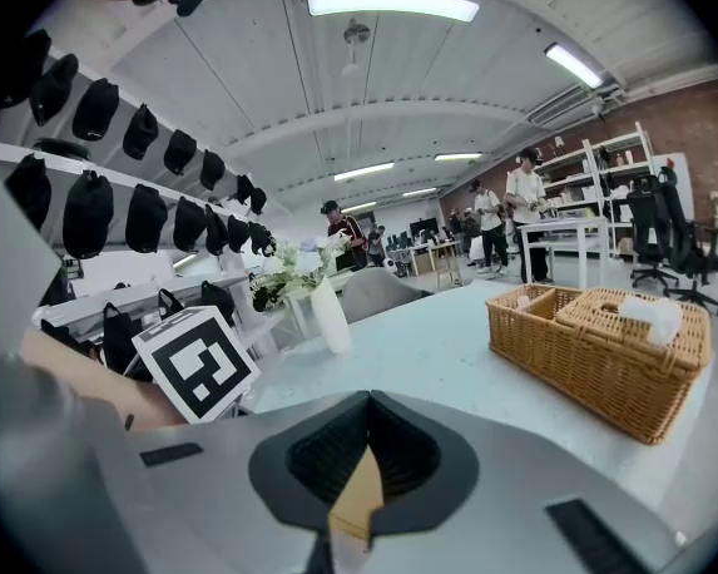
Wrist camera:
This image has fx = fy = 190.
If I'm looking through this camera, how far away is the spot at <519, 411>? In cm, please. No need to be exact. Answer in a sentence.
The spot at <519, 411> lies at roughly 16 cm from the camera.
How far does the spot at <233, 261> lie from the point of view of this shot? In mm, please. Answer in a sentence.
The range from the camera to the spot at <233, 261> is 1755 mm.
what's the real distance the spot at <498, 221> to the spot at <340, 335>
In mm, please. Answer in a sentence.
The Euclidean distance from the spot at <498, 221> to the spot at <340, 335> measures 3178 mm.
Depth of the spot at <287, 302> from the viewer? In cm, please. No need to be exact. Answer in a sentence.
The camera sees the spot at <287, 302> at a depth of 173 cm.
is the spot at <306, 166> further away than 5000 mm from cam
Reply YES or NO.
NO
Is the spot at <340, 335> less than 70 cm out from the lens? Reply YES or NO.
YES
